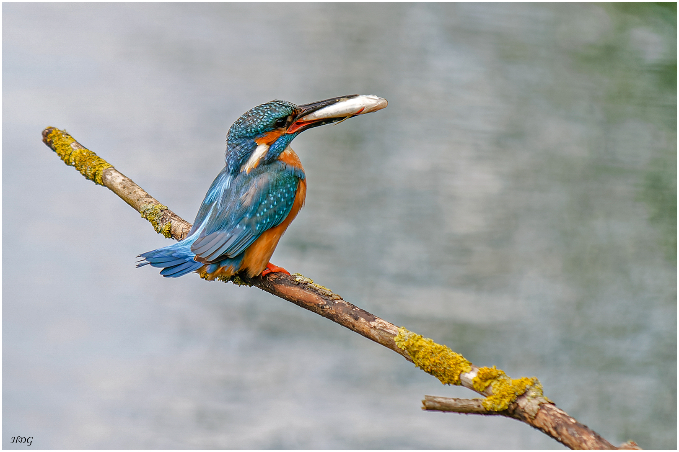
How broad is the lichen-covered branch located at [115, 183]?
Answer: 13 millimetres
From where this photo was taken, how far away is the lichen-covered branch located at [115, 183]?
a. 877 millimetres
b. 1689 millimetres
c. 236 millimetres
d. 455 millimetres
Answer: d
